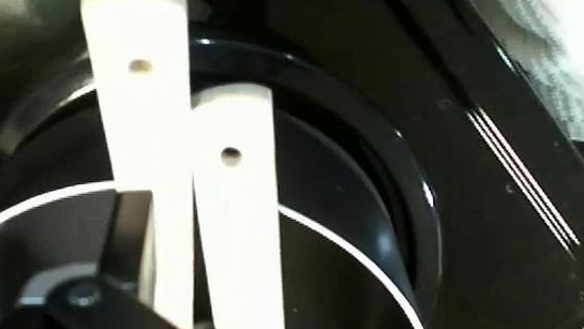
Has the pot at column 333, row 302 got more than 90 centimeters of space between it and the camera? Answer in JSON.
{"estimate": false}
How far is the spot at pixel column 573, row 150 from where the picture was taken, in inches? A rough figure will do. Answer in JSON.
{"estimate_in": 14}
